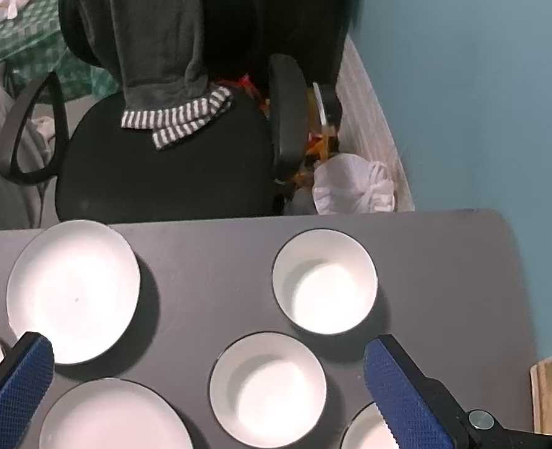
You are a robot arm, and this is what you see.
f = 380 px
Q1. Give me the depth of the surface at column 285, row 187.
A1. 95.7 centimeters

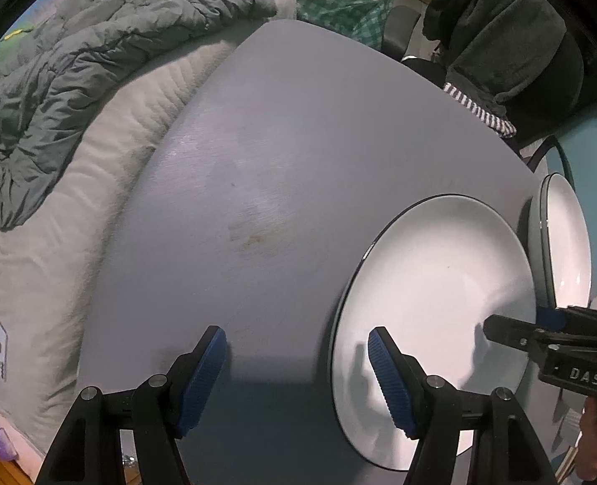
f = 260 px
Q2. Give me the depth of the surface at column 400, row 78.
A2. 17.5 centimeters

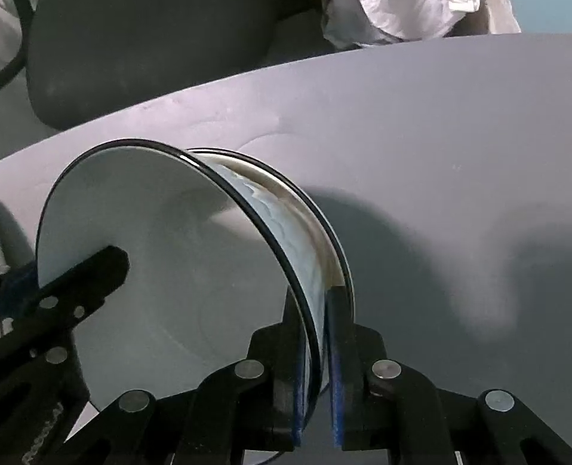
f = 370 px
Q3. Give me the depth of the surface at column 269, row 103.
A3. 17.2 centimeters

